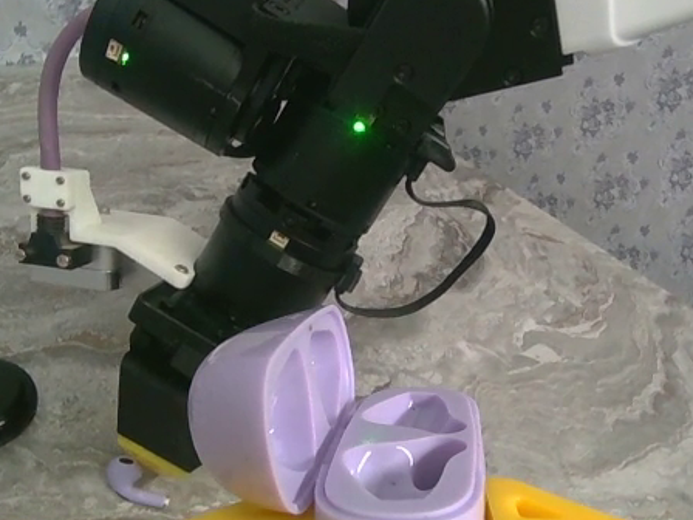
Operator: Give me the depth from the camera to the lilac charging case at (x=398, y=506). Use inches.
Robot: 2.6 inches.
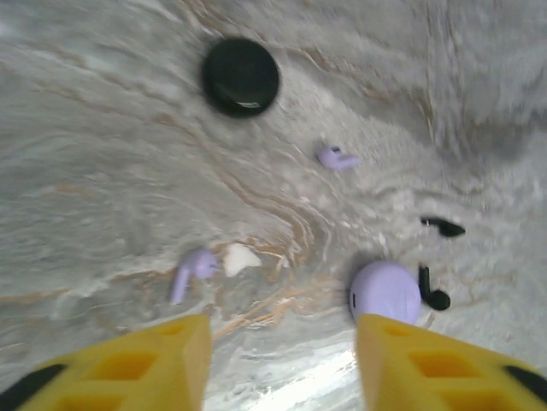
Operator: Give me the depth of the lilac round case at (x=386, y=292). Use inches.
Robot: 8.2 inches.
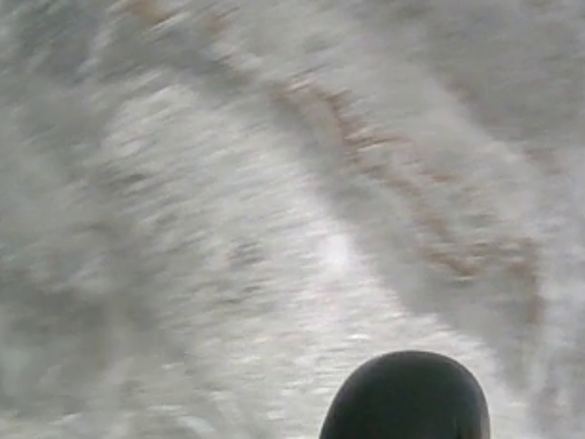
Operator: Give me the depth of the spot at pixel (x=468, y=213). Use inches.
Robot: 8.8 inches.
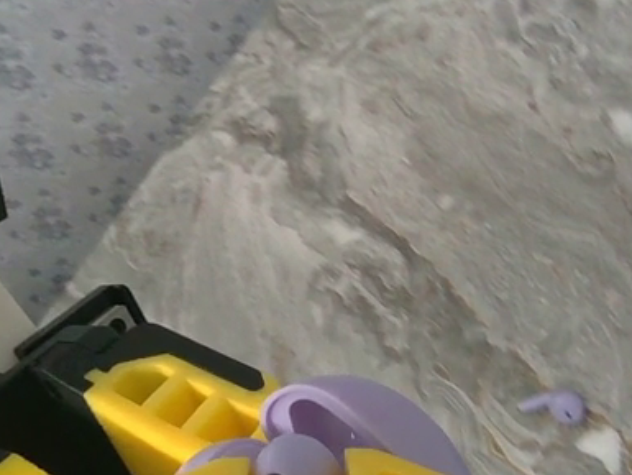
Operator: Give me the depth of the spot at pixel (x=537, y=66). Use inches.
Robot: 17.0 inches.
